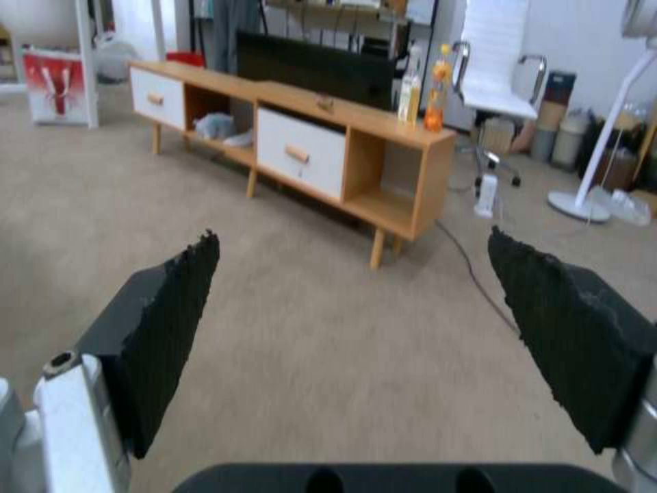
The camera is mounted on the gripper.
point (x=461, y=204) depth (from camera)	188 centimetres
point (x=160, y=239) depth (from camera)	122 centimetres
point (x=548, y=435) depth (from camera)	77 centimetres
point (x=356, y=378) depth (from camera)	83 centimetres
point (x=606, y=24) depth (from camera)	287 centimetres
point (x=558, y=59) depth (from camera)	311 centimetres
